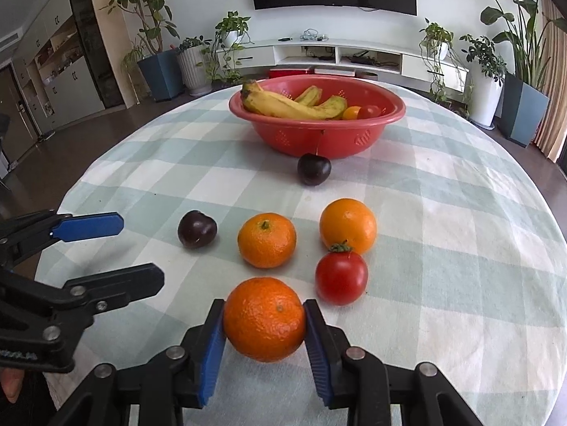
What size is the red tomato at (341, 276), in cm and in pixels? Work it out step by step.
Real size ~ 3.0 cm
Endpoints: (341, 252), (341, 305)
Apparent size = 305 - 252 = 53 px
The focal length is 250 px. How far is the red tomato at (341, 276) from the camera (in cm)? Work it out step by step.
Depth = focal length * real size / apparent size = 250 * 3.0 / 53 = 14.2 cm
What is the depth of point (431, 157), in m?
0.231
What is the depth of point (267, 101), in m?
0.199
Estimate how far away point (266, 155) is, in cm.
25.9
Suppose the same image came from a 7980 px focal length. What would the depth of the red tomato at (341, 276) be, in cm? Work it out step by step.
Depth = focal length * real size / apparent size = 7980 * 3.0 / 53 = 451.7 cm
